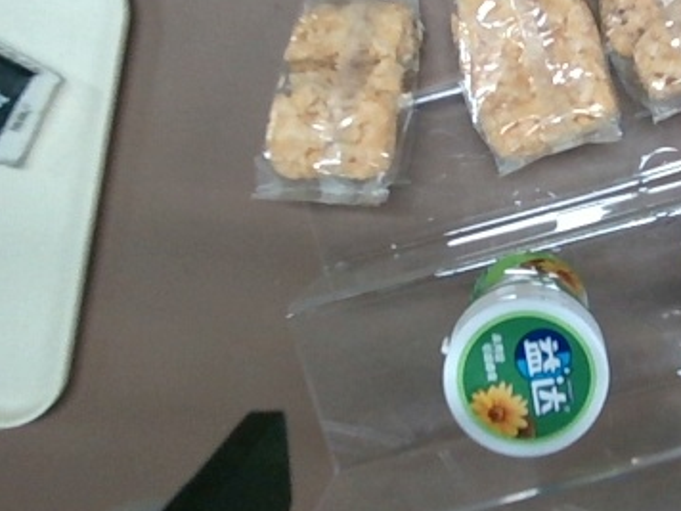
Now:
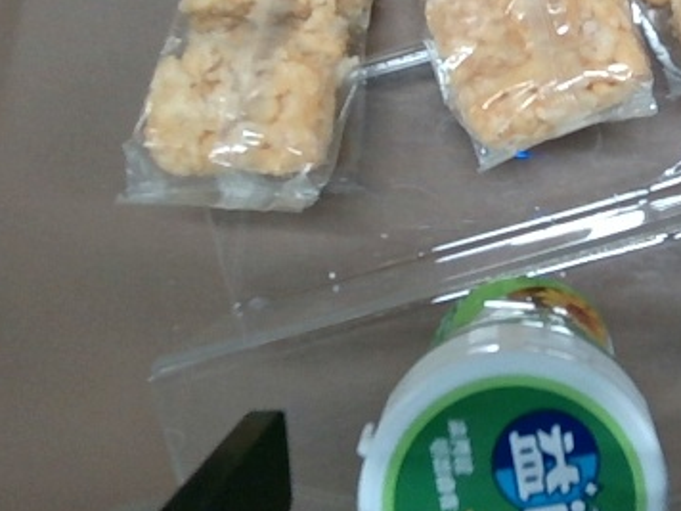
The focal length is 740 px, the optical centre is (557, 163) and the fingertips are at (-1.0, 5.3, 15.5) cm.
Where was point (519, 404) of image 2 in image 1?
[528, 326]
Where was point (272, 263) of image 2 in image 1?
[349, 236]
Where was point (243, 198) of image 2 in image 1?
[337, 195]
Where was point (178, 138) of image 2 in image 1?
[291, 153]
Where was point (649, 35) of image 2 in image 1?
[619, 77]
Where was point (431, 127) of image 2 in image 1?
[462, 139]
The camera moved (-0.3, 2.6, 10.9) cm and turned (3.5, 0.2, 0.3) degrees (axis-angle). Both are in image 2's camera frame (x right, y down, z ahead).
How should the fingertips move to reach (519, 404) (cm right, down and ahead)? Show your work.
Same point in image 1: (528, 326)
Lens distortion: small
Corrected for the turn = (528, 326) rotated by (-3.5, -0.2, -0.3) degrees = (526, 374)
Parallax in y = 374 - 404 = -30 px
Pixels from centre = 374 - 163 = 211 px
Depth = (focal length * move down - pixels from centre * move ahead) / parallax = (740 * 2.6 - 211 * 10.9) / (-30) = (1924 - 2299.9) / (-30) = -375.9 / (-30) = 12.5 cm
Right of the camera = (x - centre x) * depth / focal length = (519 - 557) * 12.5 / 740 = -0.6 cm
Down from the camera = (y - centre y) * depth / focal length = (404 - 163) * 12.5 / 740 = 4.1 cm
Offset = (right, down, depth) - fingertips = (-0.6, 4.1, 12.5) - (-1.0, 5.3, 15.5) = (0.4, -1.2, -3.0) cm
Would the fingertips close on that exact spot? maybe
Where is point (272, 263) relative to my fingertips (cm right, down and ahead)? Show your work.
Same point in image 1: (349, 236)
Lens distortion: small
Corrected for the turn = (349, 236) rotated by (-3.5, -0.2, -0.3) degrees = (345, 283)
Parallax in x = 345 - 272 = 73 px
Pixels from centre = 345 - 557 = -212 px
Depth = (focal length * move right - pixels from centre * move ahead) / parallax = (740 * (-0.3) - (-212) * 10.9) / 73 = (-222 - (-2310.8)) / 73 = 2088.8 / 73 = 28.6 cm
Right of the camera = (x - centre x) * depth / focal length = (272 - 557) * 28.6 / 740 = -11.0 cm
Down from the camera = (y - centre y) * depth / focal length = (263 - 163) * 28.6 / 740 = 3.9 cm
Offset = (right, down, depth) - fingertips = (-11.0, 3.9, 28.6) - (-1.0, 5.3, 15.5) = (-10.0, -1.4, 13.1) cm
Would the fingertips close on that exact spot? no
